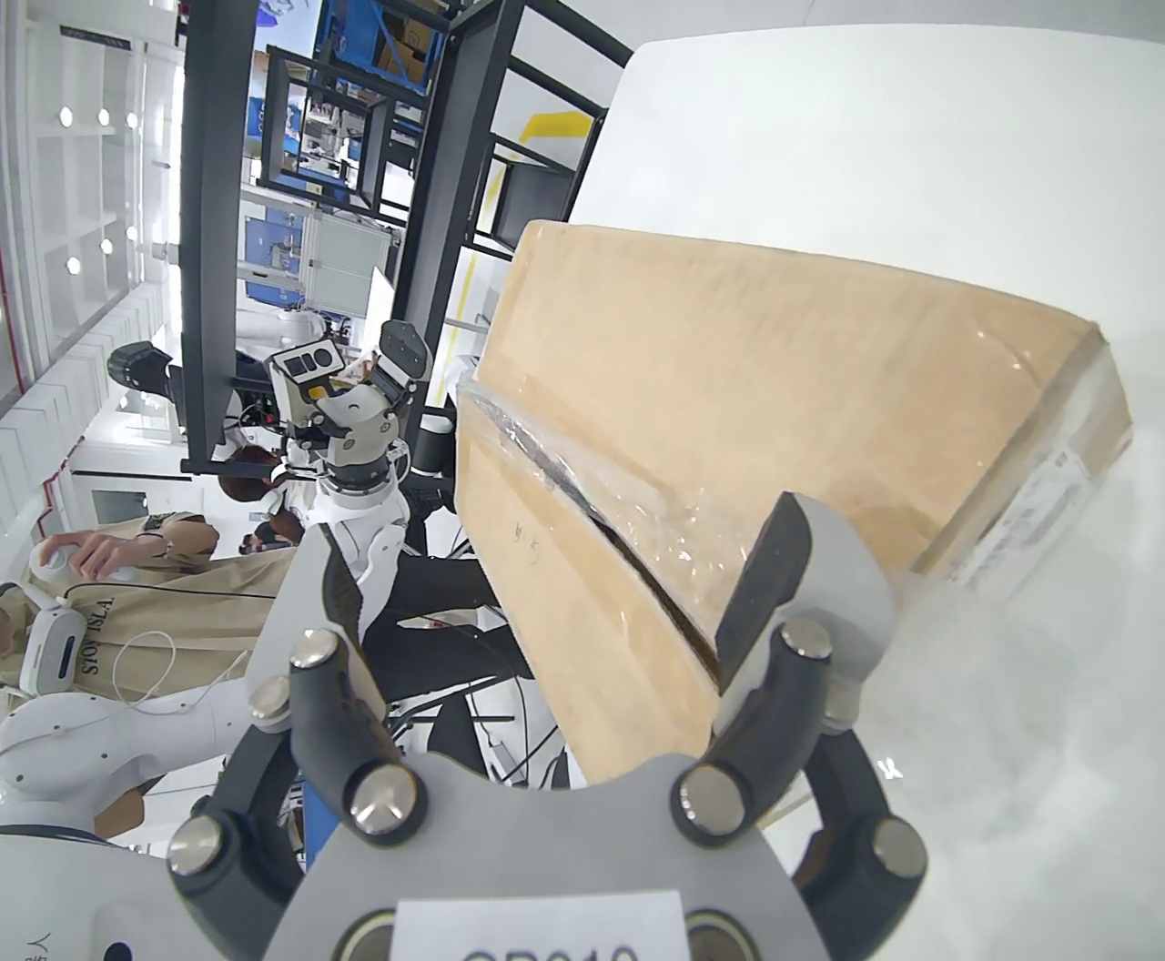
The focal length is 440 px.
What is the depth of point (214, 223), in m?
0.584
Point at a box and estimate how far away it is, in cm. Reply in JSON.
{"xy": [689, 381], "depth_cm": 16.1}
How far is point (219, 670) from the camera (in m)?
0.723
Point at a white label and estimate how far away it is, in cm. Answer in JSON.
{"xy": [604, 925], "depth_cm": 4.7}
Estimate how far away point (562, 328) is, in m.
0.245
